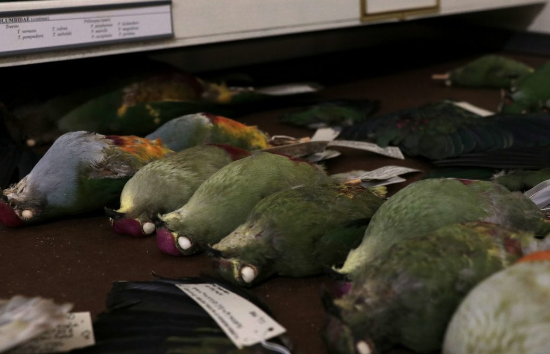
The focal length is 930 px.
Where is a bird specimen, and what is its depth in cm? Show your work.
Position in the image: (296, 233)
Opposite edges: (217, 265), (382, 198)
Apparent size = sqrt((382 - 217)**2 + (265 - 198)**2) = 178 px
Physical size ~ 11.0 cm
Depth = focal length * physical size / apparent size = 930 * 11.0 / 178 = 57.5 cm
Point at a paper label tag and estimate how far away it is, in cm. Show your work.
Position in the image: (233, 313)
Opposite edges: (178, 284), (275, 336)
Apparent size = sqrt((275 - 178)**2 + (336 - 284)**2) = 110 px
Physical size ~ 6.3 cm
Depth = focal length * physical size / apparent size = 930 * 6.3 / 110 = 53.3 cm
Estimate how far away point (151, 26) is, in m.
0.803
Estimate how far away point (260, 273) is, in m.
0.572
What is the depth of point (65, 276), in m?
0.603
